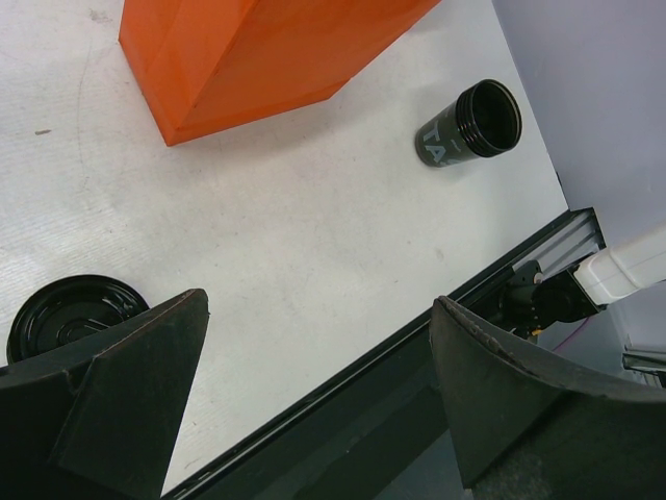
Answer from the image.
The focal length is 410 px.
Looking through the camera, pixel (x=599, y=238) is about 776 mm away.
In this image, the depth of pixel (x=191, y=242) is roughly 414 mm.
Depth comparison of pixel (x=99, y=336) and pixel (x=223, y=373): the farther is pixel (x=223, y=373).
The scene depth at pixel (x=632, y=116) is 653 mm.
